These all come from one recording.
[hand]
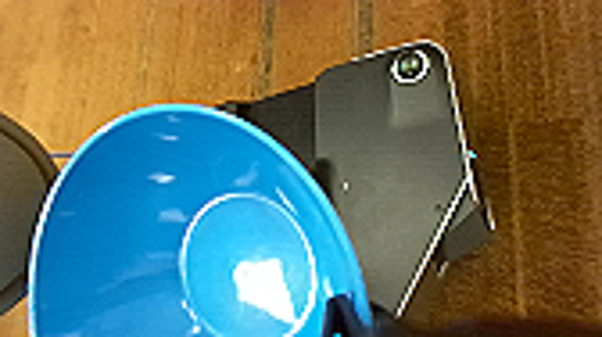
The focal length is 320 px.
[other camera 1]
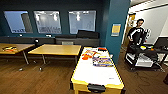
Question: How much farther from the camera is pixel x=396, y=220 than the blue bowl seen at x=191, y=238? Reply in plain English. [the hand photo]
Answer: From the camera, pixel x=396, y=220 is more distant than the blue bowl seen at x=191, y=238 by 0.252 metres.

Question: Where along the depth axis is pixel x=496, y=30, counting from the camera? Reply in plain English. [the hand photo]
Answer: The image puts pixel x=496, y=30 at a depth of 0.674 metres.

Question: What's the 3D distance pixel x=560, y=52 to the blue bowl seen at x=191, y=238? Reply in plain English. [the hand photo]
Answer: A string stretched from pixel x=560, y=52 to the blue bowl seen at x=191, y=238 would measure 0.762 metres.

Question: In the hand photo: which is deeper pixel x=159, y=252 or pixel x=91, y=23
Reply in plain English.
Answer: Comparing how far pixel x=159, y=252 and pixel x=91, y=23 are from the camera, the farther is pixel x=91, y=23.

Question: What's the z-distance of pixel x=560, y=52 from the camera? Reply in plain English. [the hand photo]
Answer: The distance from the camera to pixel x=560, y=52 comes out to 0.625 metres.

